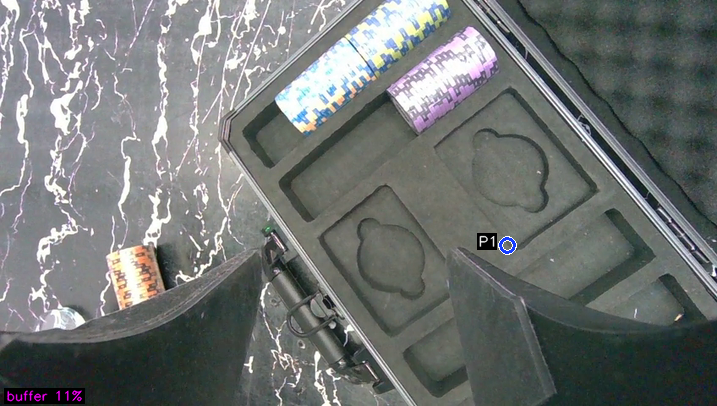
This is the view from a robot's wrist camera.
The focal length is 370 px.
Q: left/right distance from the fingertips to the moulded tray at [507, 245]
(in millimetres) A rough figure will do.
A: Just about 103 mm to the right.
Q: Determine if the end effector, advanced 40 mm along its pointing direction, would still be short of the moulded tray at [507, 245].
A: yes
